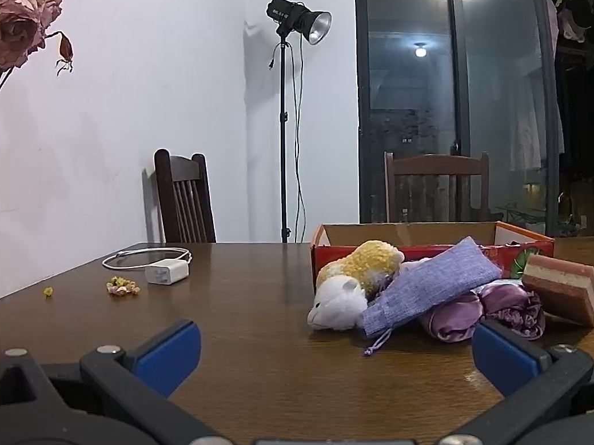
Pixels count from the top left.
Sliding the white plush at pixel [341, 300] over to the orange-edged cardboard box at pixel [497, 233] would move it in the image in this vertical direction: up.
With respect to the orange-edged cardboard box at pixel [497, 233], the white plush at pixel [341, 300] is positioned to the left in the frame.
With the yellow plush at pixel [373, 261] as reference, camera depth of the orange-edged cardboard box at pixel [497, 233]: farther.
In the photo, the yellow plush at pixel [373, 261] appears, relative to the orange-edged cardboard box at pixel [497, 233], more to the left.
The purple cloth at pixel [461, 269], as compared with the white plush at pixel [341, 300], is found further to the right in the image.
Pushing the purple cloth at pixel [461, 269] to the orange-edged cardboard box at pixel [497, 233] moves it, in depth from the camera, farther
